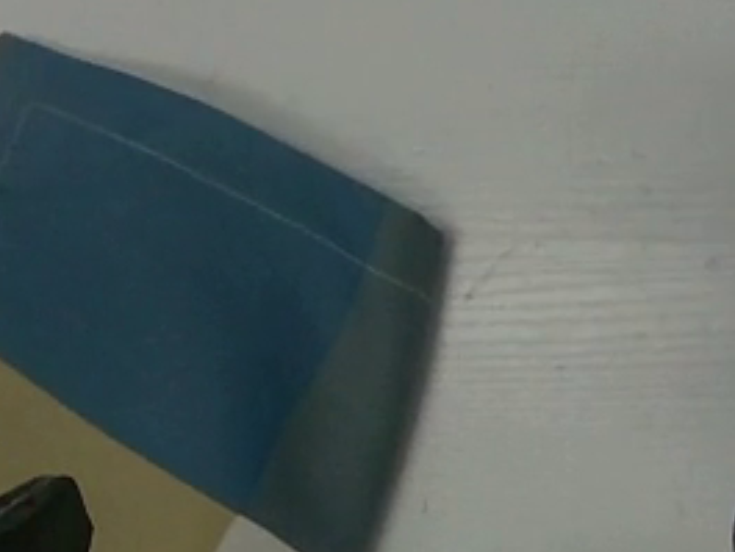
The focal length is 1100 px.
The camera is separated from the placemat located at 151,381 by 344mm.
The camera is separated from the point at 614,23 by 335mm.
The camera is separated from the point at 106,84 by 390mm.
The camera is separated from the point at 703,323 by 313mm.
